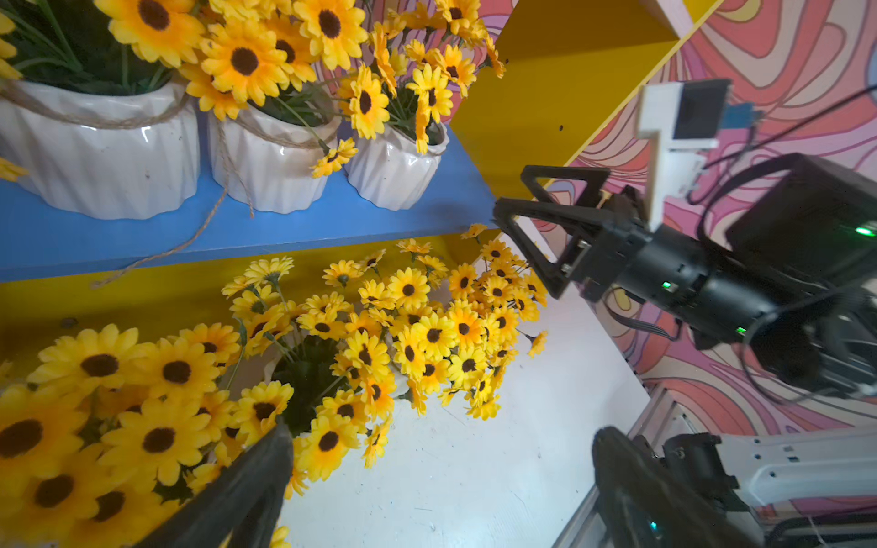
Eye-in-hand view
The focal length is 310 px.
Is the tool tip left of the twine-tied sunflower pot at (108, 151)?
No.
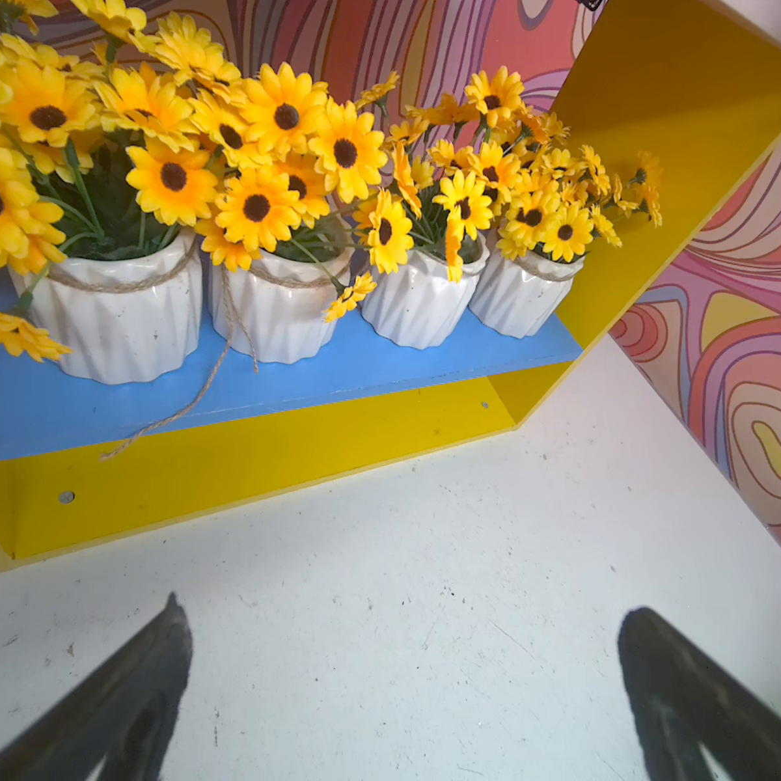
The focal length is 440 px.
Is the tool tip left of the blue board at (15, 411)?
No.
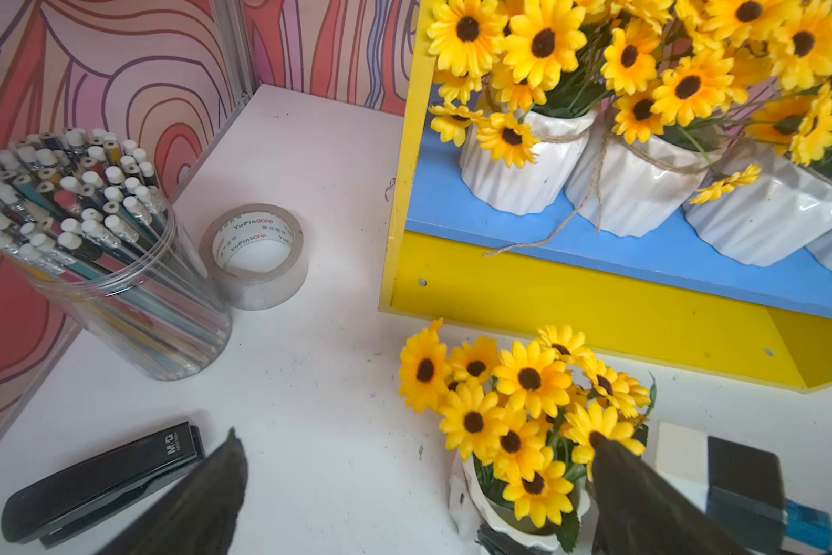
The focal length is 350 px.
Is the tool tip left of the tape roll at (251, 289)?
No.
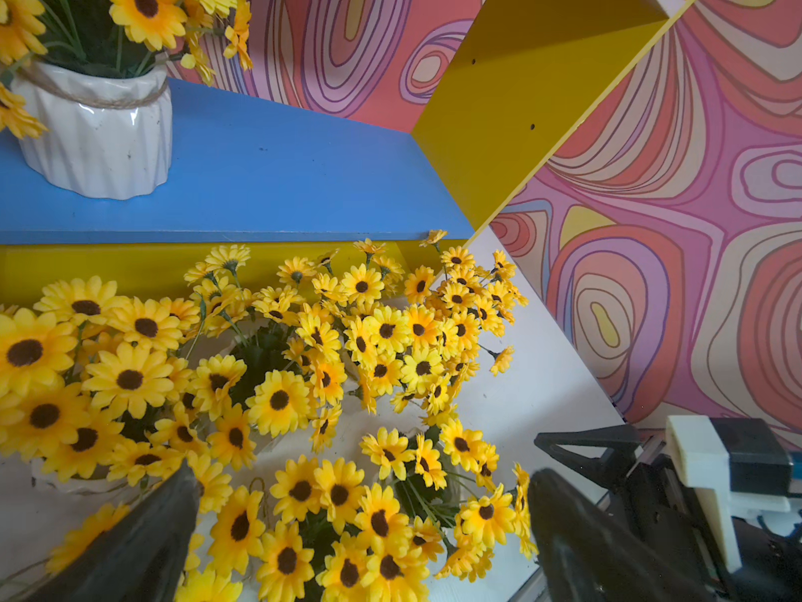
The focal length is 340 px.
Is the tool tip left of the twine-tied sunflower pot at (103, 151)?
No.
